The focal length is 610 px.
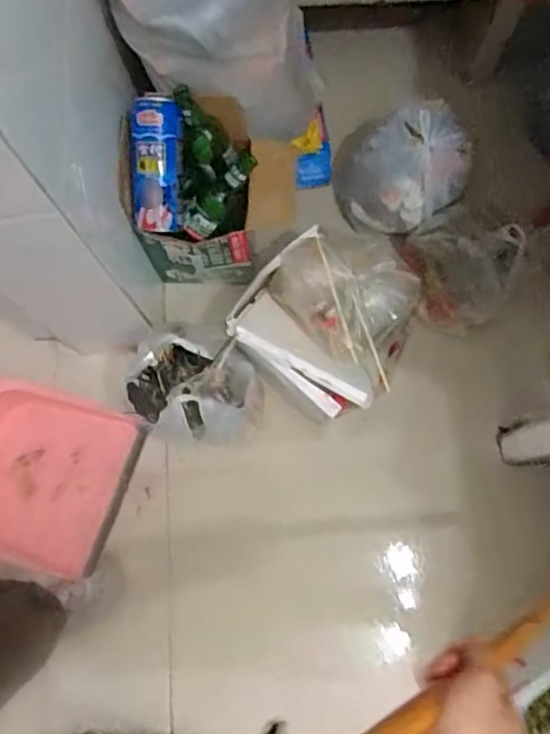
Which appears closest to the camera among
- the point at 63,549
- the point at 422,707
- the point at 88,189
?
the point at 422,707

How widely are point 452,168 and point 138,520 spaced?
90.3 cm

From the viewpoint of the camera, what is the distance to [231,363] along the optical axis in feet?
3.429

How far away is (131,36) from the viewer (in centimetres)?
89.1

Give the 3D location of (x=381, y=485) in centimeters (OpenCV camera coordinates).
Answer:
(21.2, 23.5, 120.4)

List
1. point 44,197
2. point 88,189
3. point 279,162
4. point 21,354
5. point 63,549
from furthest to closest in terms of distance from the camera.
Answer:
point 21,354 > point 279,162 > point 88,189 > point 63,549 > point 44,197

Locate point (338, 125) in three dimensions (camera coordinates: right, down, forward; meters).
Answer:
(0.145, -0.551, 1.382)

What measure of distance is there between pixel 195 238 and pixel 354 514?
0.610 m

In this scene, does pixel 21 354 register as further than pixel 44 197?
Yes

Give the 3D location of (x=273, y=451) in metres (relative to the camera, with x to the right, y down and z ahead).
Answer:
(-0.003, 0.168, 1.206)

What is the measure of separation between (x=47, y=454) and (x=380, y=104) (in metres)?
1.017

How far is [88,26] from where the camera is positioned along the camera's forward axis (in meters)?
0.903

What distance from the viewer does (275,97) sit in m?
1.026

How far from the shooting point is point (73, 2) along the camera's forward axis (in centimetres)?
87.3

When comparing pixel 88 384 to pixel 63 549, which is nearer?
pixel 63 549

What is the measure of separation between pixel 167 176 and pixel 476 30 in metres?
0.718

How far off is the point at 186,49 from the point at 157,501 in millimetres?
781

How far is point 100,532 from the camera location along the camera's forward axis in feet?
3.000

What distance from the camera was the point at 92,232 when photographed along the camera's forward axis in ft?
3.336

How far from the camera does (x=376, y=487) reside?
1204mm

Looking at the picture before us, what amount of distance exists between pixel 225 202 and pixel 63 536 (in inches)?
23.24

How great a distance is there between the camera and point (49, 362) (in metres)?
1.266
